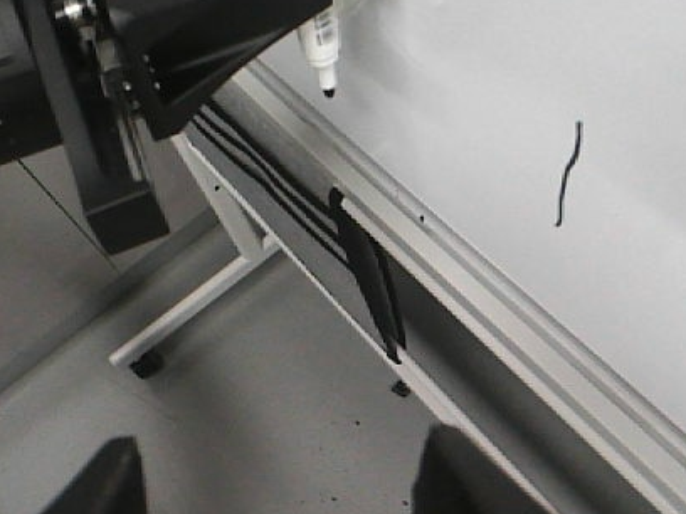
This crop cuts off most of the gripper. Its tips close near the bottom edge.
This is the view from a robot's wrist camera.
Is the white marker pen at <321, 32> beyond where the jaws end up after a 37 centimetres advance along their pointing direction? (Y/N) N
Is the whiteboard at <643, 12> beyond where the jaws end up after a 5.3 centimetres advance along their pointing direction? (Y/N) Y
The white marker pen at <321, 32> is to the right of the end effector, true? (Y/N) Y
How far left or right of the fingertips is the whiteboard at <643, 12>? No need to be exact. From here, 0.08 metres to the right.
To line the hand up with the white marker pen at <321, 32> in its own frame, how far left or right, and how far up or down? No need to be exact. It's 0.01 metres to the right and 0.05 metres up.
